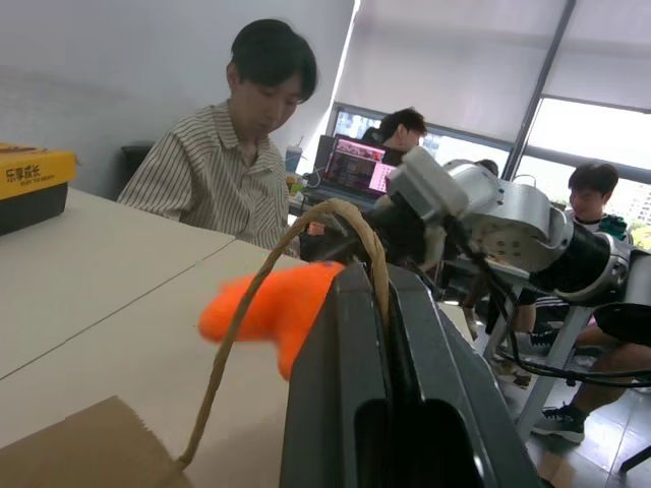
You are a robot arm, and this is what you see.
The spot at [49, 208] is how far from the camera?
Approximately 61.7cm.
how far apart the spot at [71, 318] and the spot at [49, 208]
Just about 31.2cm.
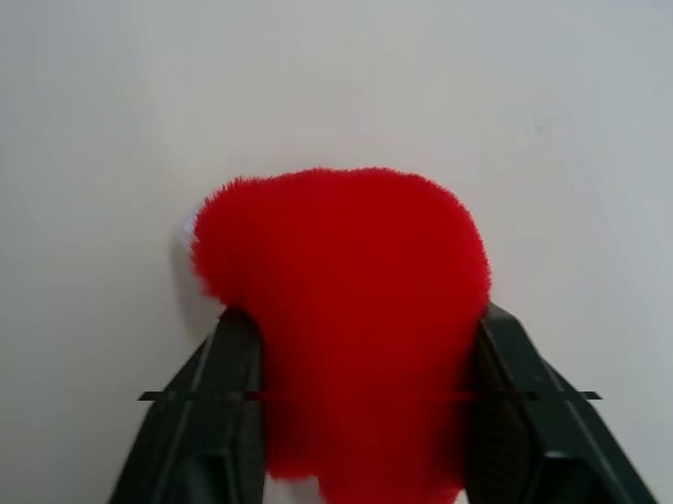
The spot at [431, 491] is how far from the camera?
Approximately 7.4cm.
how far apart the spot at [165, 291] and the spot at [405, 289]
Just about 5.8cm.
